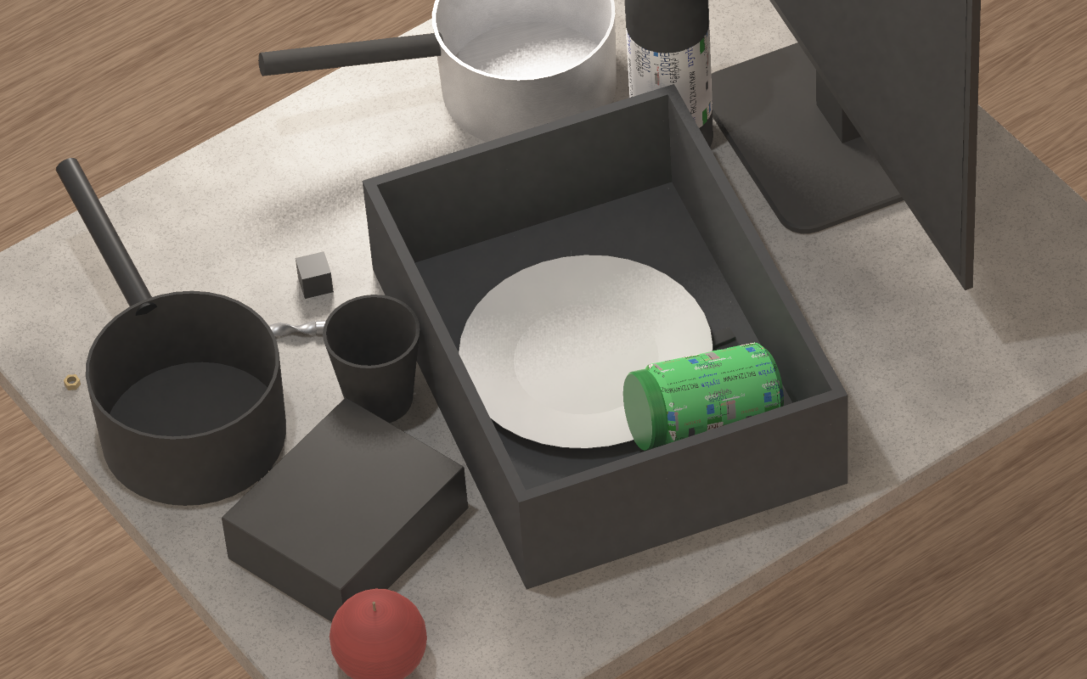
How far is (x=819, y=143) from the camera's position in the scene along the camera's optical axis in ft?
14.296

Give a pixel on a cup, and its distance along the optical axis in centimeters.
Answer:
(374, 353), 419.5 centimeters

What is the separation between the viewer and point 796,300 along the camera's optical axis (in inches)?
167.22

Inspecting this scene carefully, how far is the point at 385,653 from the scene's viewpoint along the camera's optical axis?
3.936 m

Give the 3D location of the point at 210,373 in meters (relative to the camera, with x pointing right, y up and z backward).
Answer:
(-0.299, -0.031, -4.220)

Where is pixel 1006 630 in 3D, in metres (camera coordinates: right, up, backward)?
(0.475, -0.298, -4.827)

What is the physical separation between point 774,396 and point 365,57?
536 millimetres

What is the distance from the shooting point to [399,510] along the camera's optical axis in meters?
4.037

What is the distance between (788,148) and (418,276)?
1.390ft

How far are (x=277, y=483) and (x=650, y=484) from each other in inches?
12.82

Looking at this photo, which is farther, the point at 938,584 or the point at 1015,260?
the point at 938,584

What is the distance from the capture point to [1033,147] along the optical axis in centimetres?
526.4

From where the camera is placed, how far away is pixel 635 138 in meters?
4.284

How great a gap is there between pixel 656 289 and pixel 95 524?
3.166ft

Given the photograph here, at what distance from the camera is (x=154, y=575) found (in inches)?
194.14

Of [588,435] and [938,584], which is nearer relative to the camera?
[588,435]

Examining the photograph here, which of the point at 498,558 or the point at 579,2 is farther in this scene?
the point at 579,2

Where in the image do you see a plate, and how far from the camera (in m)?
[576, 345], 4.216 m

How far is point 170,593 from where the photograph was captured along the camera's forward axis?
4.914 m
